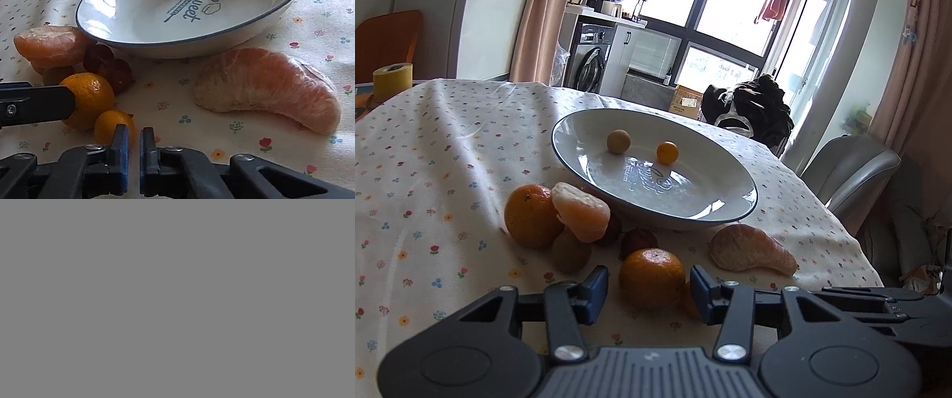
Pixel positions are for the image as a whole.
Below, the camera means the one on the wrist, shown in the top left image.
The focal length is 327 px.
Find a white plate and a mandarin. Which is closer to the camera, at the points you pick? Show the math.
White plate: at (137, 24), depth ≈ 29.8 cm
Mandarin: at (89, 96), depth ≈ 19.7 cm
Depths: 19.7 < 29.8
Closer to the camera: mandarin
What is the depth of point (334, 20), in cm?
21.3
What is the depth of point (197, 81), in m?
0.20
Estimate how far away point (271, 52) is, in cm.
18.1
